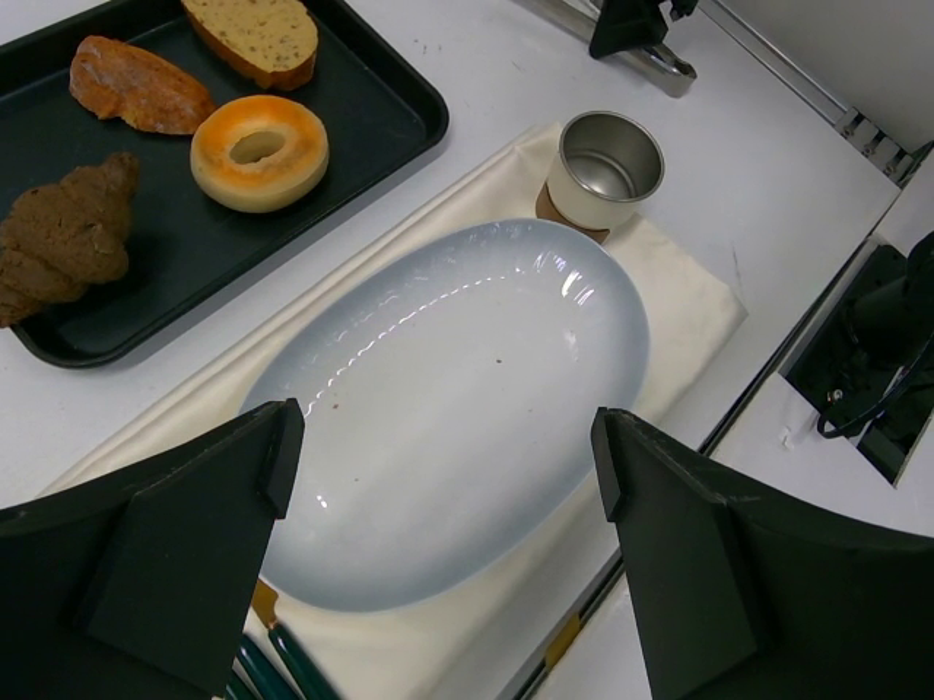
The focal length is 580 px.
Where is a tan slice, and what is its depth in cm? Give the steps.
Position in the image: (251, 37)
Opposite edges: (207, 45), (317, 45)
Apparent size = 317 - 207 = 110 px
Actual size: about 8.6 cm
Depth = focal length * actual size / apparent size = 580 * 8.6 / 110 = 45.3 cm
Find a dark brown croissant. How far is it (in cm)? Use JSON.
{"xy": [66, 234], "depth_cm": 32.8}
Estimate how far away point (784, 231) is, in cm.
52.3
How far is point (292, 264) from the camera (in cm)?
41.1
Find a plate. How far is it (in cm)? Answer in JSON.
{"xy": [453, 379], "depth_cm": 39.9}
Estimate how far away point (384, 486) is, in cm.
36.5
